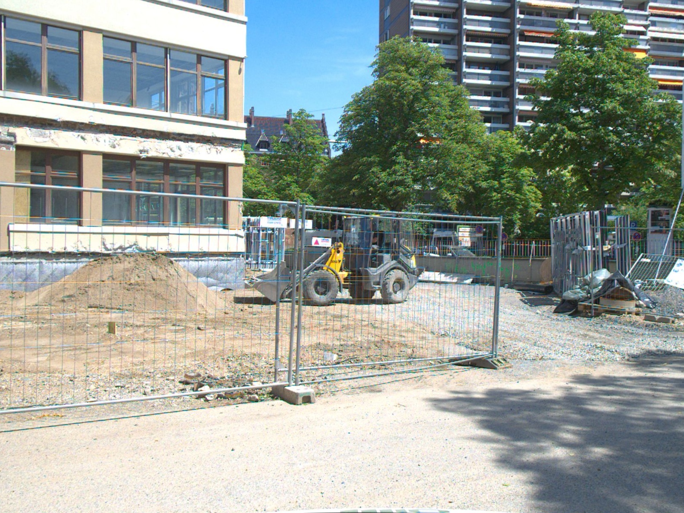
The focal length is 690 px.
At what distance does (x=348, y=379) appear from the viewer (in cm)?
839

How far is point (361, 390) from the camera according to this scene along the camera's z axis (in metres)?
7.71

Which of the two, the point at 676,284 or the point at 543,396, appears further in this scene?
the point at 676,284

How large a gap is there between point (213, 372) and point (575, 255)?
13280 mm

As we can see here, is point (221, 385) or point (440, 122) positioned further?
point (440, 122)

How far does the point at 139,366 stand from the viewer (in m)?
9.09

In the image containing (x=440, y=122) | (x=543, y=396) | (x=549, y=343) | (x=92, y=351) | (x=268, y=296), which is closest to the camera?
(x=543, y=396)

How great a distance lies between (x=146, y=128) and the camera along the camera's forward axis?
2623 cm

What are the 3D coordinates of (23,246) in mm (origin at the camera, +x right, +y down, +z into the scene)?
(-10777, -339, 23639)

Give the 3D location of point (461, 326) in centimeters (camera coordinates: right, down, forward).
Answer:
(254, 141, 1458)

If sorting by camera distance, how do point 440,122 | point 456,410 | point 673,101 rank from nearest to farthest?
1. point 456,410
2. point 673,101
3. point 440,122

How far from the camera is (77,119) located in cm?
2464

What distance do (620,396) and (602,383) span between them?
0.80 metres

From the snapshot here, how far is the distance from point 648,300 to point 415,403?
37.7 feet

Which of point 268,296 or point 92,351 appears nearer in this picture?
point 92,351

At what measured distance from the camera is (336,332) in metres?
13.1

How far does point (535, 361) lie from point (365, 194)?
3069cm

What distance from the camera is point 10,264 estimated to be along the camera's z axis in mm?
23475

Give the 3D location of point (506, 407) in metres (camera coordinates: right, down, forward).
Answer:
(1.67, 1.46, 6.98)

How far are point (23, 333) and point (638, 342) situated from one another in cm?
1068

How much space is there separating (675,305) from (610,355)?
6.65m

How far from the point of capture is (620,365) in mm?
9842

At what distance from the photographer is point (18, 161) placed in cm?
2388
